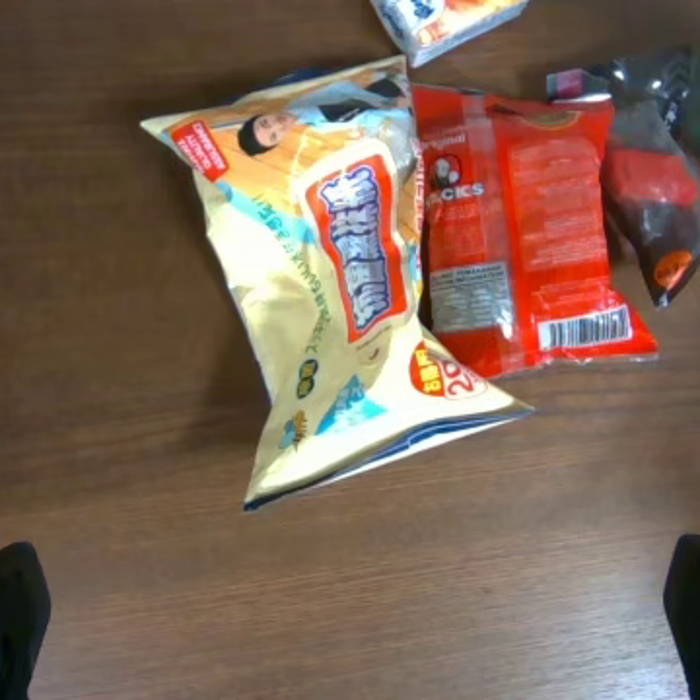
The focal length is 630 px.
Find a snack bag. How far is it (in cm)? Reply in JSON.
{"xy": [302, 154], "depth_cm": 28.6}
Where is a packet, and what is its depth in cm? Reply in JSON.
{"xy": [426, 37], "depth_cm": 32.9}
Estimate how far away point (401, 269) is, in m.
0.271
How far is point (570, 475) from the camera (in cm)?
34.3
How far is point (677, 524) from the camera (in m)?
0.348
